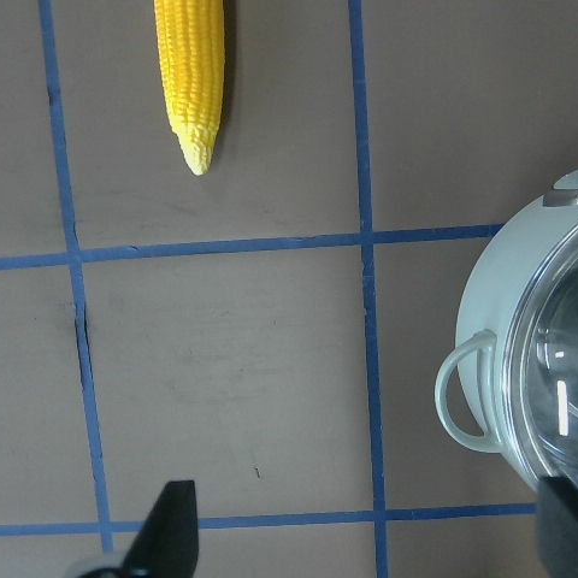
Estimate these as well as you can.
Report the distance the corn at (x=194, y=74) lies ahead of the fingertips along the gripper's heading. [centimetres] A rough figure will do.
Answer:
25 cm
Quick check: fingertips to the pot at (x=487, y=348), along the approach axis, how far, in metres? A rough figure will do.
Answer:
0.17 m
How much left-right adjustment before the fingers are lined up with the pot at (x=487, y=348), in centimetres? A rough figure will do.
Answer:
9 cm right
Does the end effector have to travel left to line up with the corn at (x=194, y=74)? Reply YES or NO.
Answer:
YES
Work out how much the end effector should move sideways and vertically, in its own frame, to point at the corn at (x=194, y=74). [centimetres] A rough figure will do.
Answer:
10 cm left, 19 cm up
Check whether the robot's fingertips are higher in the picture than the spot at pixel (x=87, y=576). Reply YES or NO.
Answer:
YES
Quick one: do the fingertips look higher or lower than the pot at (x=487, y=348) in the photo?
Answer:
lower
